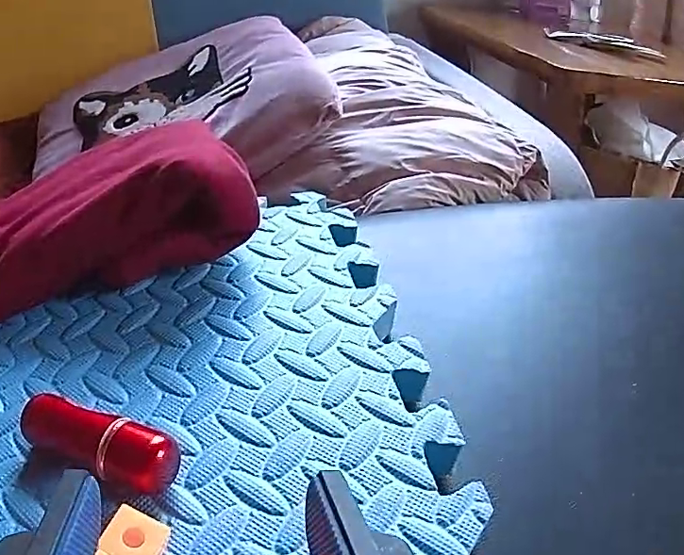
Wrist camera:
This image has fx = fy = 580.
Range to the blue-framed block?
Not in frame.
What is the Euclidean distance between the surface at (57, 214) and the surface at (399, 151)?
Roughly 12.4 inches.
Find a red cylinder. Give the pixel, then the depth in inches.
(102, 436), 8.0 inches
